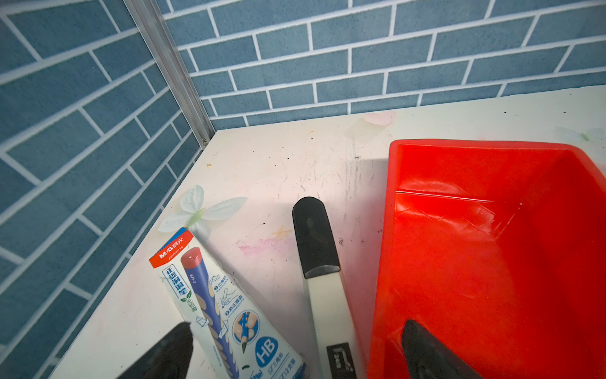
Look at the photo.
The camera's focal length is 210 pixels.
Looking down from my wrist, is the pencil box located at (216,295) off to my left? yes
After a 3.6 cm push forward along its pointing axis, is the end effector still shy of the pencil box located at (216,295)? yes
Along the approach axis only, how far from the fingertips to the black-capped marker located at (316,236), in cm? approximately 6.9 cm
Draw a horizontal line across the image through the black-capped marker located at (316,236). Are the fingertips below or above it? below
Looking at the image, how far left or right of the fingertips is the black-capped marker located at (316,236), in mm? 16 mm to the right
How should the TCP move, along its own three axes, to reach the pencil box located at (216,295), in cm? 7.0 cm to the left / 6.7 cm down / 7.5 cm forward
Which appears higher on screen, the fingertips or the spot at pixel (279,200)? the spot at pixel (279,200)
